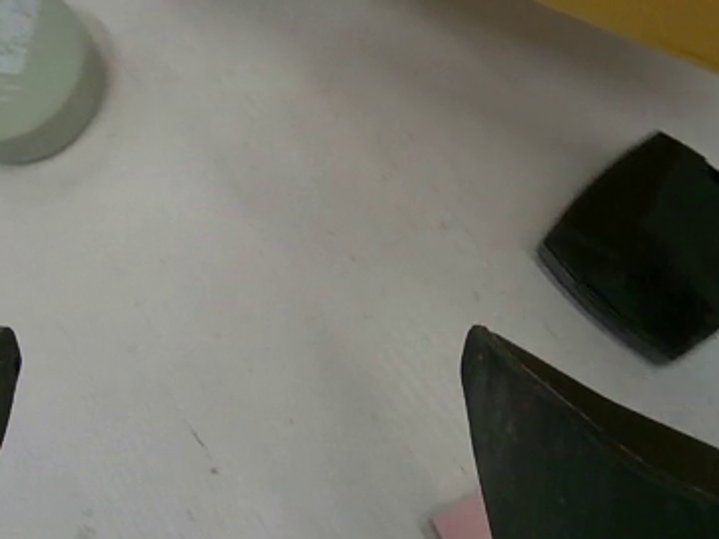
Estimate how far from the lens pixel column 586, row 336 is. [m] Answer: 0.301 m
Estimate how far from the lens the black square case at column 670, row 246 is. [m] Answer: 0.287 m
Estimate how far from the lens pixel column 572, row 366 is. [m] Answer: 0.299 m
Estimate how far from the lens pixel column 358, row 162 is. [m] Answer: 0.327 m
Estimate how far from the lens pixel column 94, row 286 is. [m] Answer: 0.320 m
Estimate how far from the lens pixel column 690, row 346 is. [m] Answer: 0.279 m
